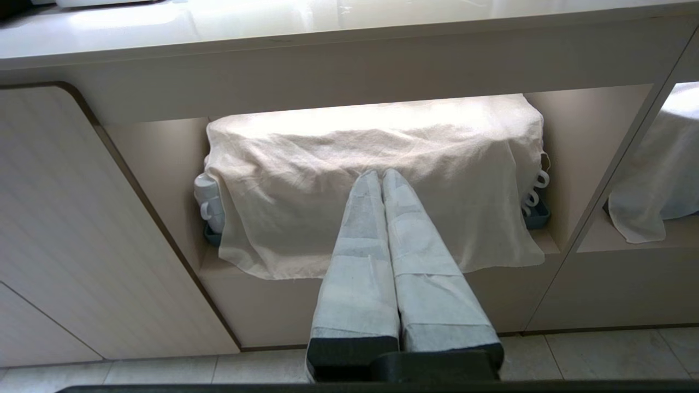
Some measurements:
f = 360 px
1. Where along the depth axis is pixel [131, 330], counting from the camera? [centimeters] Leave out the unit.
93
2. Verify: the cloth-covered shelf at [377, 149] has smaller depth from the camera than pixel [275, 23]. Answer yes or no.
no
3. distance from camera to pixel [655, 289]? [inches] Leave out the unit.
35
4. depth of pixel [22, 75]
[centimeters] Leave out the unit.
46
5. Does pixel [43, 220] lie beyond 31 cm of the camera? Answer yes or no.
yes
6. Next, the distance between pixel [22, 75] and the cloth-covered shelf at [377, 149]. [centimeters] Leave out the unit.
58
